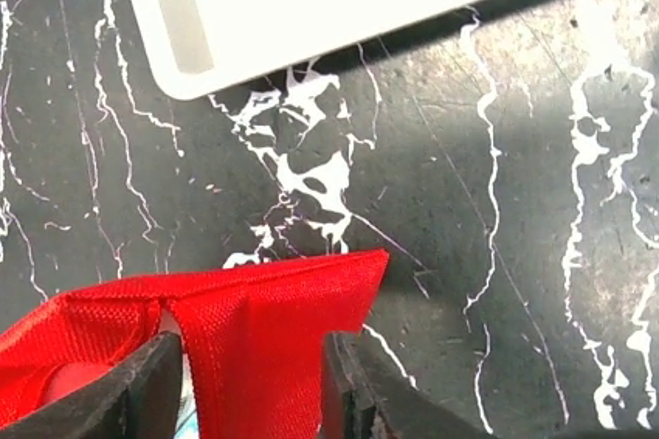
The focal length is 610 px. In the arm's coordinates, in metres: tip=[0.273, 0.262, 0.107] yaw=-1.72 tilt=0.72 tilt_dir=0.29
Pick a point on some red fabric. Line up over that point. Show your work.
Red fabric: at (253, 321)
Spot straight below the gripper: (294, 303)
Gap right in the image ≈ -0.008 m
Gap up in the image ≈ -0.002 m
Image right, in the arm's axes = (cos(yaw), sin(yaw)) = (cos(-1.72), sin(-1.72)) = (-0.149, -0.989)
Image up, in the arm's axes = (-sin(yaw), cos(yaw)) = (0.989, -0.149)
Move = gap right × image right + gap up × image up = -0.008 × (-0.149, -0.989) + (-0.002) × (0.989, -0.149) = (-0.001, 0.008) m
Target = tip + move = (0.273, 0.262) + (-0.001, 0.008) = (0.272, 0.270) m
Length of the move = √((-0.001)² + 0.008²) = 0.008 m
Lined up to begin with (within 0.02 m)? 0.008 < 0.02, so yes
